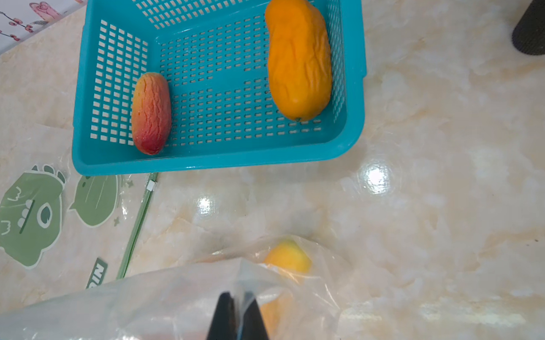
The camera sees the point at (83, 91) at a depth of 0.35m.
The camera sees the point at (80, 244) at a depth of 0.46m.
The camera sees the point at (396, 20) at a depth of 0.33m.
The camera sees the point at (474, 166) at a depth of 0.30m.
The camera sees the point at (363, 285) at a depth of 0.32m.
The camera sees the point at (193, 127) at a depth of 0.40m.
